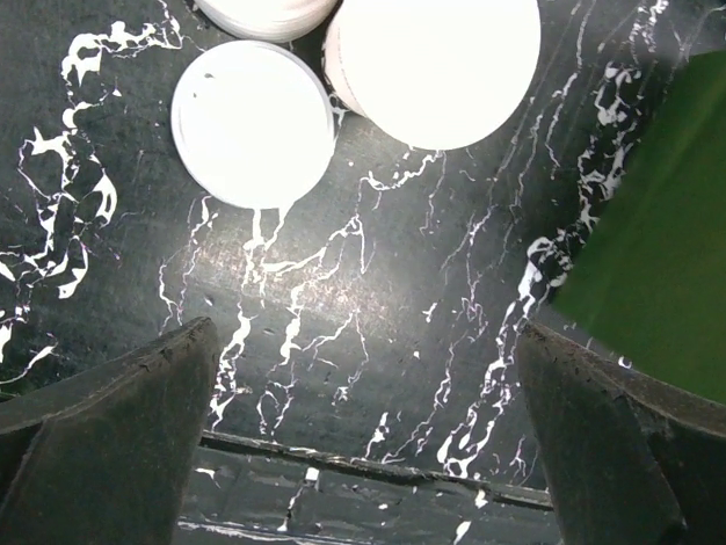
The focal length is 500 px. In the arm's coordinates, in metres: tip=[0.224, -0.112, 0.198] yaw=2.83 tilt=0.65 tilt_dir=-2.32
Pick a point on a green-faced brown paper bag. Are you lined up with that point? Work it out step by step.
Green-faced brown paper bag: at (719, 286)
Spot straight below the gripper: (280, 217)
Gap right in the image ≈ 0.215 m
Gap up in the image ≈ -0.025 m
Image right, in the arm's axes = (cos(yaw), sin(yaw)) = (cos(2.83), sin(2.83)) = (-0.952, 0.307)
Image up, in the arm's axes = (-sin(yaw), cos(yaw)) = (-0.307, -0.952)
Move = gap right × image right + gap up × image up = 0.215 × (-0.952, 0.307) + (-0.025) × (-0.307, -0.952) = (-0.197, 0.090) m
New position = tip + move = (0.224, -0.112) + (-0.197, 0.090) = (0.027, -0.022) m
Distance to move = √((-0.197)² + 0.090²) = 0.217 m
Lined up (within 0.02 m)? 0.217 ≥ 0.02, so no
